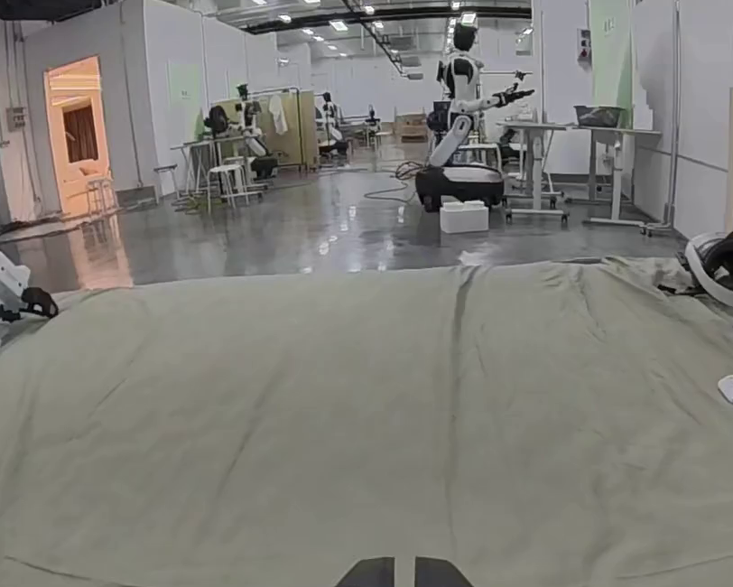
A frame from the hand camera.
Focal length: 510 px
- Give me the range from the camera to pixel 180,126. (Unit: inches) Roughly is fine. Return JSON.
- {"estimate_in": 270}
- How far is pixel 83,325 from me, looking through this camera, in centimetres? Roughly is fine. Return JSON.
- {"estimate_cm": 88}
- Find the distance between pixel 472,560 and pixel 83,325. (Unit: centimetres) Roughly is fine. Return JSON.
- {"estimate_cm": 83}
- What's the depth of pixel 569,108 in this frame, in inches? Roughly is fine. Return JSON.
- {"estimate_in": 204}
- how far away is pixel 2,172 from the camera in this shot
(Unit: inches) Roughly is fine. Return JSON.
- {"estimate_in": 236}
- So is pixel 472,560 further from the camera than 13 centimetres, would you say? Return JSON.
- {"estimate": true}
